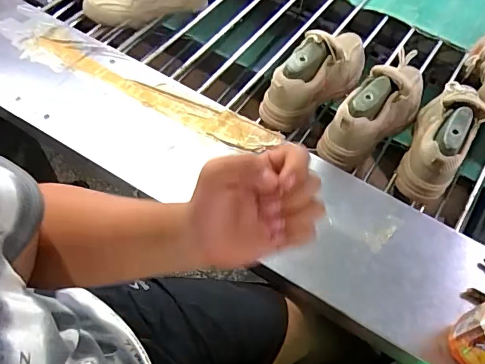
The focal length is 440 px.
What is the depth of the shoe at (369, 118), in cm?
82.5
